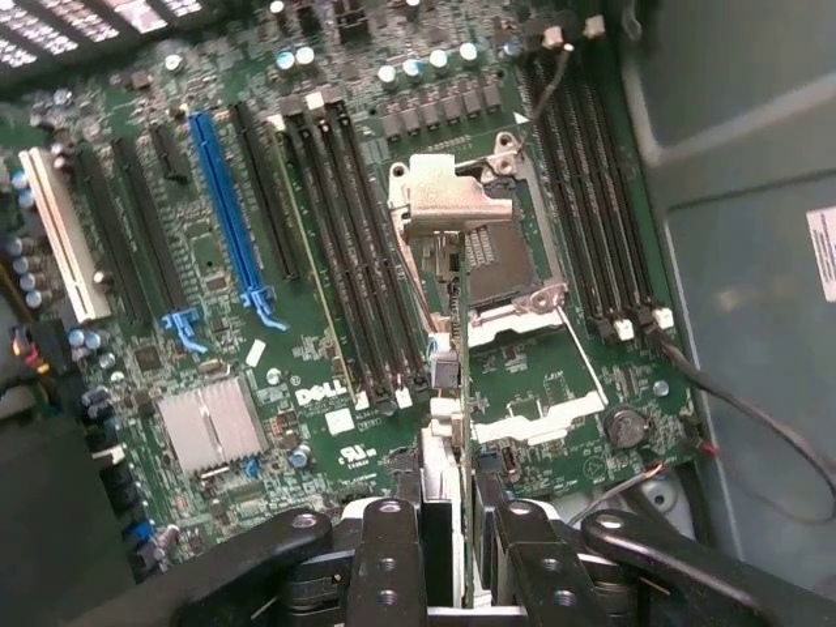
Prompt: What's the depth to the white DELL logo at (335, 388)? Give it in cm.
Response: 27.2 centimetres.

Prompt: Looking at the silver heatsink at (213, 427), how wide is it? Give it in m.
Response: 0.045 metres.

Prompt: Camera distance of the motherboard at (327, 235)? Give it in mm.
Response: 258 millimetres.

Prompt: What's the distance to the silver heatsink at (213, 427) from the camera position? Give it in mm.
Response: 264 millimetres.

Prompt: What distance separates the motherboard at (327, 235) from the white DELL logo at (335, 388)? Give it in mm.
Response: 80 millimetres.

